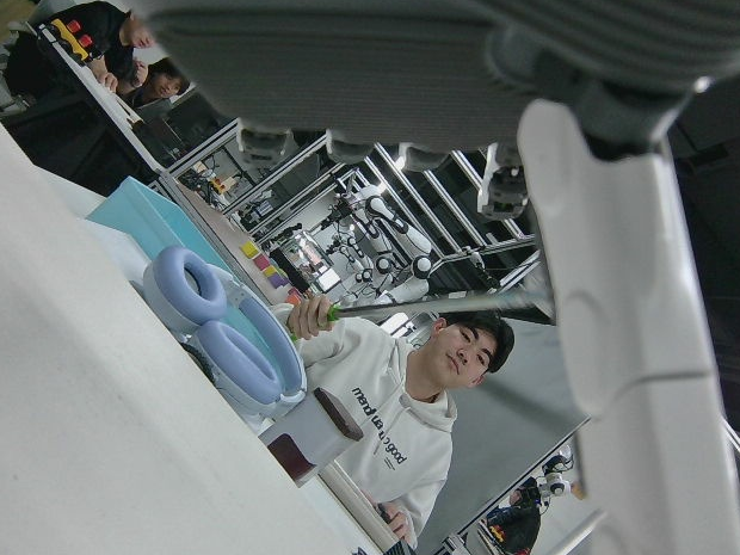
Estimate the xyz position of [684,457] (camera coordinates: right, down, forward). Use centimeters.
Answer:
(3.8, 2.2, 6.6)

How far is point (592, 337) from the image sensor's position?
0.073 m

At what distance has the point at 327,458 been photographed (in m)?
0.578

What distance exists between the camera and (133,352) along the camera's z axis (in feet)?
1.152

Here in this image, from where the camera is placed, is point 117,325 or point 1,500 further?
point 117,325

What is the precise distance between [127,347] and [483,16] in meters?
0.334

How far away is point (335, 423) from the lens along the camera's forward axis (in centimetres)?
56.4

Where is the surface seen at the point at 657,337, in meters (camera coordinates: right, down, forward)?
(0.035, 0.007, 0.067)

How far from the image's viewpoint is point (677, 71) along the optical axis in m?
0.063

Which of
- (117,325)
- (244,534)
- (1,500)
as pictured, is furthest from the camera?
(117,325)

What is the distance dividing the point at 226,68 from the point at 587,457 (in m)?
0.077

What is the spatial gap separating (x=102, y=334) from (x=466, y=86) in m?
0.309

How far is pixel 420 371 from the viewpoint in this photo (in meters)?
1.361

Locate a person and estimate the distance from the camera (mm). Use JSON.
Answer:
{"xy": [396, 409], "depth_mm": 1362}

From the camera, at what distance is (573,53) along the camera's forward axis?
2.56 inches

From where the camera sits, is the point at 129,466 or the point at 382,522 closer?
the point at 129,466

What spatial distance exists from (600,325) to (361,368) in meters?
1.320

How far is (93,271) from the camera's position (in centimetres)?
39.5
